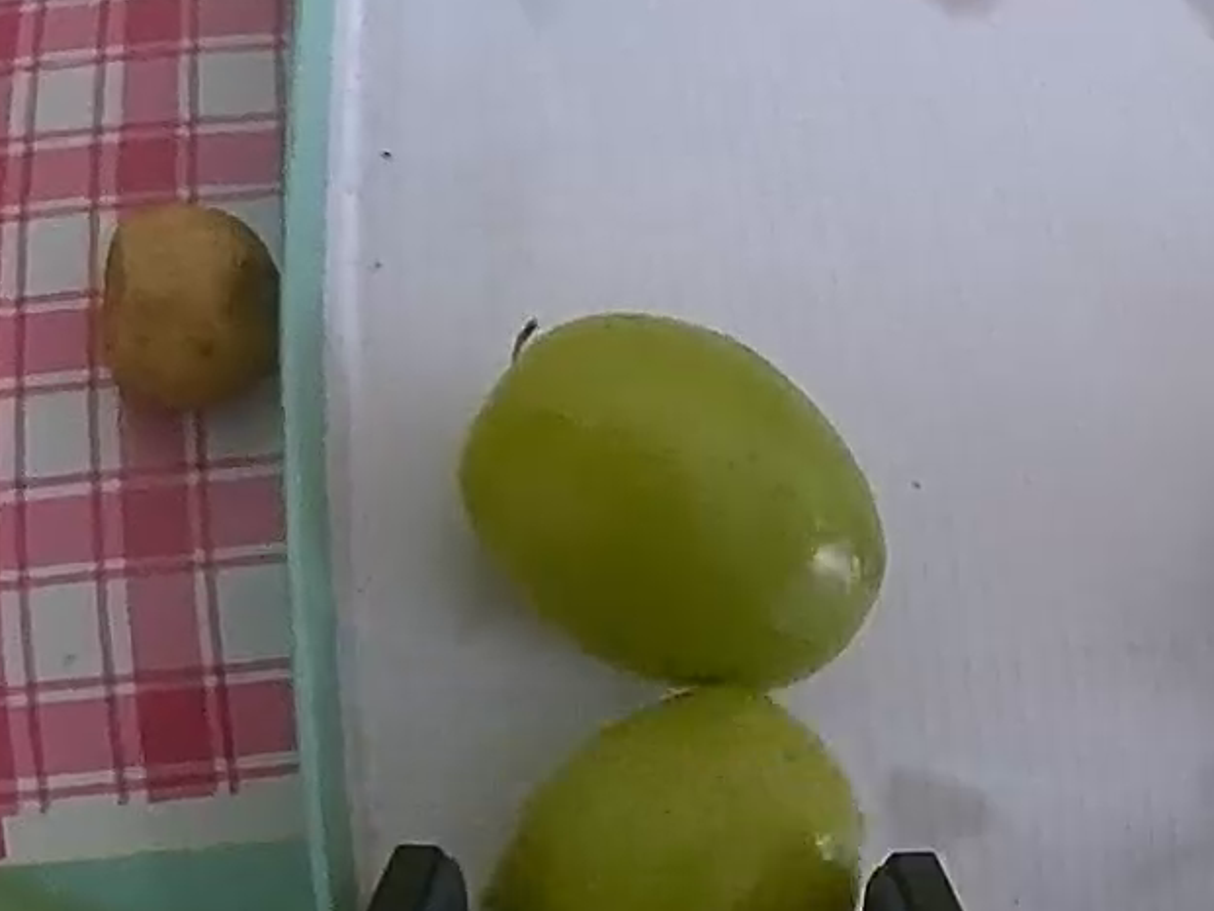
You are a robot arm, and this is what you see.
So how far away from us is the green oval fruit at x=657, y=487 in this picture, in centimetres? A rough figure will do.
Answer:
around 12 centimetres
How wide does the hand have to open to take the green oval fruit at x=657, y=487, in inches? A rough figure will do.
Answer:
around 2 inches
